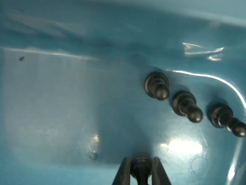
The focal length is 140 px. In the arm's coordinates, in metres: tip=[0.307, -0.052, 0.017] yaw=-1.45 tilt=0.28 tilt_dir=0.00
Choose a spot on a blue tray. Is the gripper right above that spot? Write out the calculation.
Blue tray: at (52, 105)
Spot straight below the gripper: (140, 167)
Error right in the image ≈ -0.058 m
Error up in the image ≈ 0.039 m
Image right, in the arm's axes = (cos(yaw), sin(yaw)) = (cos(-1.45), sin(-1.45)) = (0.121, -0.993)
Image up, in the arm's axes = (-sin(yaw), cos(yaw)) = (0.993, 0.121)
Move = error right × image right + error up × image up = -0.058 × (0.121, -0.993) + 0.039 × (0.993, 0.121) = (0.032, 0.062) m
Target = tip + move = (0.307, -0.052) + (0.032, 0.062) = (0.339, 0.010) m
Distance to move = √(0.032² + 0.062²) = 0.070 m
Lined up (within 0.02 m)? 0.070 ≥ 0.02, so no
